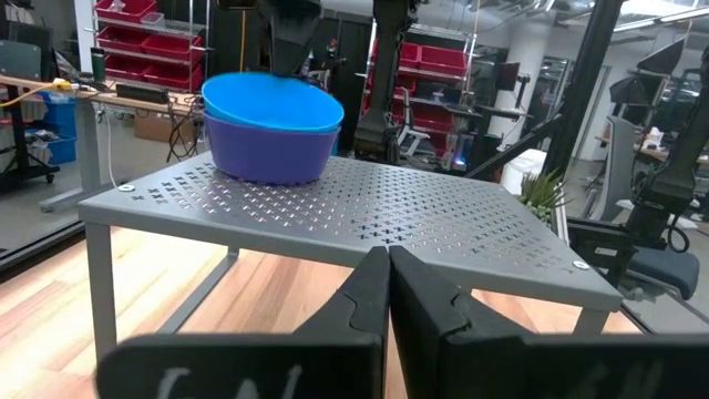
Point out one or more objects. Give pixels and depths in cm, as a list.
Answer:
- navy bowl (271, 154): 26.2 cm

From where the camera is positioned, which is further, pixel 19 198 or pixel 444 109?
pixel 444 109

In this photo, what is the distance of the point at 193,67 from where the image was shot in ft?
14.969

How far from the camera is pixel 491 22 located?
157.16 inches

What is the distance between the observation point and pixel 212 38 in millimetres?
4611

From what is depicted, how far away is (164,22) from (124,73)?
2.787 feet

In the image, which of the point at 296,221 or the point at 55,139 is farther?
the point at 55,139

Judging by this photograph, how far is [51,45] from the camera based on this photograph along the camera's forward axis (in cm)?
222.2

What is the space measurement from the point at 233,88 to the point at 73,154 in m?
3.930

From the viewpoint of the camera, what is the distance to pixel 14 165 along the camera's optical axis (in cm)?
263.4

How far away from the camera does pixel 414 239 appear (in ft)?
0.763

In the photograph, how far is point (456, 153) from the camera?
11.567ft

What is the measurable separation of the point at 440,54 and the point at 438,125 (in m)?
0.806

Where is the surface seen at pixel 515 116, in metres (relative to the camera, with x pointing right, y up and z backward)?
(1.524, 0.831, -3.440)

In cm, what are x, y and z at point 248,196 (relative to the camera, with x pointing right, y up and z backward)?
(-7.8, 0.5, -25.8)

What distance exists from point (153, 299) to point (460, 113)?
353.6cm

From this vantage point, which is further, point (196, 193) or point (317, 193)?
point (317, 193)

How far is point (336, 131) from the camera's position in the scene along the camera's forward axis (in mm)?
289
